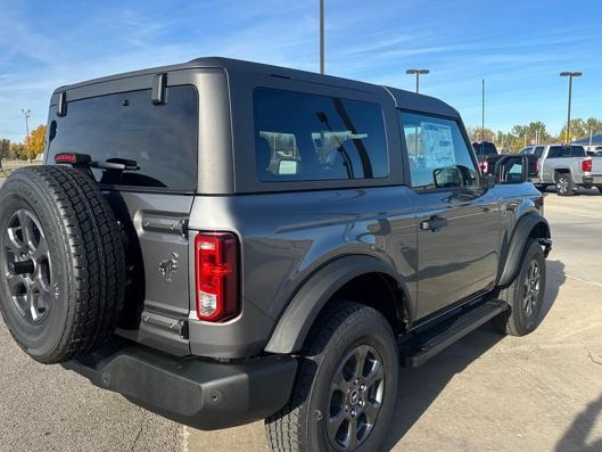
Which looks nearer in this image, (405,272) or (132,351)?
(132,351)

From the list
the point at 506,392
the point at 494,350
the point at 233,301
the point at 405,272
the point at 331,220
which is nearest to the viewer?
the point at 233,301

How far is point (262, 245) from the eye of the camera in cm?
221

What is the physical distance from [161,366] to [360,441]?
1.15 m

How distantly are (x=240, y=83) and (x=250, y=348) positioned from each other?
1152mm

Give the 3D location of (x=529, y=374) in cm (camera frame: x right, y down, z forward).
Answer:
(171, 111, 404)

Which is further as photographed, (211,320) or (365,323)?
(365,323)

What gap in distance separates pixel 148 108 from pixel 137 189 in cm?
40

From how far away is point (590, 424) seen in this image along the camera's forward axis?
10.9 feet

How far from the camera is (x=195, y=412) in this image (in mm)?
2129

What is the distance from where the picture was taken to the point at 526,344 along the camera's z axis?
15.3 feet

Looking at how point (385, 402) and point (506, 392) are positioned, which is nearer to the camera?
point (385, 402)

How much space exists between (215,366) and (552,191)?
2292cm

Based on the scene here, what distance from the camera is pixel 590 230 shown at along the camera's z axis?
36.5ft

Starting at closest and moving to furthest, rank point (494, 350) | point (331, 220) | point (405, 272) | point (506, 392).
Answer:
1. point (331, 220)
2. point (405, 272)
3. point (506, 392)
4. point (494, 350)

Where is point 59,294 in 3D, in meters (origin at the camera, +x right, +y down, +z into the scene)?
(-1.02, 0.29, 2.21)

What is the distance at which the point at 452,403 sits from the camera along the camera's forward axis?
11.7 ft

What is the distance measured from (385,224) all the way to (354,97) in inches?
29.4

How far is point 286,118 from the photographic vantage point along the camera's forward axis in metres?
2.57

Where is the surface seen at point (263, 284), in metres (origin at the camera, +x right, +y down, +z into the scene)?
(-0.16, 0.24, 2.24)

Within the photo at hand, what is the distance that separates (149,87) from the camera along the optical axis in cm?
251

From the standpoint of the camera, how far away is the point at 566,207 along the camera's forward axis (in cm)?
1594

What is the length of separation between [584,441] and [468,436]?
25.7 inches
